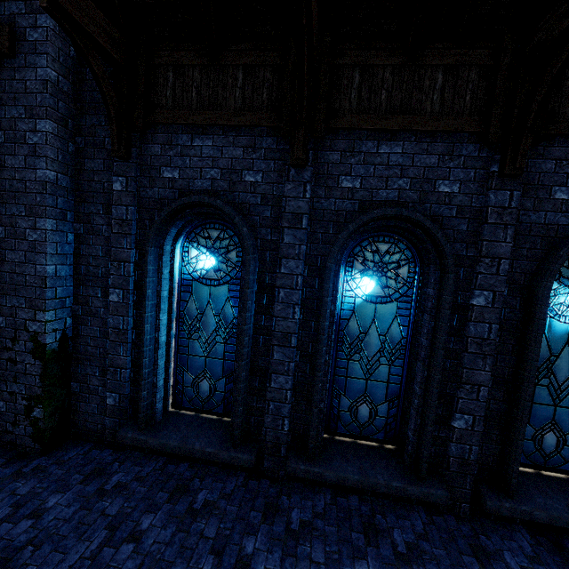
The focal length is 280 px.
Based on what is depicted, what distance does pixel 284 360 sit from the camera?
15.6 ft

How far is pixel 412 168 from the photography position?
14.1ft

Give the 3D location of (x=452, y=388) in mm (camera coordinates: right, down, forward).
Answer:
(2649, 1628, 4473)

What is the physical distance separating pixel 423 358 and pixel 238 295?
3.26m

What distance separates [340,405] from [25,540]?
4.71m

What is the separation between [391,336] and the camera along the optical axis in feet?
16.1

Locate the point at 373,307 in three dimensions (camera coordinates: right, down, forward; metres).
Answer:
(1.55, 0.39, 4.92)

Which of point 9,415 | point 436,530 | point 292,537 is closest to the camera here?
point 292,537

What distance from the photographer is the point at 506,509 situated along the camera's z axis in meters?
4.14

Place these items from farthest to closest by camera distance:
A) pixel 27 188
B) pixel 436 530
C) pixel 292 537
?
pixel 27 188 > pixel 436 530 > pixel 292 537

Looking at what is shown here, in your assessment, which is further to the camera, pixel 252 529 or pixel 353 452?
pixel 353 452

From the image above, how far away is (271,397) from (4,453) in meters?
4.85

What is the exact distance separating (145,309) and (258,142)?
3.33 metres

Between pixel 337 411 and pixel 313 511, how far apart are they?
1526mm

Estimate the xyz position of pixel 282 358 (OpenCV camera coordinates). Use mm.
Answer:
(-37, 1239, 4750)

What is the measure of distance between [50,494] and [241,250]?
478 centimetres

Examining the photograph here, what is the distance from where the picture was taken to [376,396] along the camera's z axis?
16.5 ft

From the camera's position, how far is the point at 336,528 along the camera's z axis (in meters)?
4.18

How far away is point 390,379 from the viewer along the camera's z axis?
498 centimetres

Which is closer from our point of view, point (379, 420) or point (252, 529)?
point (252, 529)

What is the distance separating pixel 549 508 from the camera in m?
4.11

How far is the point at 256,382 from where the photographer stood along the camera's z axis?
492cm

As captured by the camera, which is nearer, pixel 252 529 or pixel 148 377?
pixel 252 529
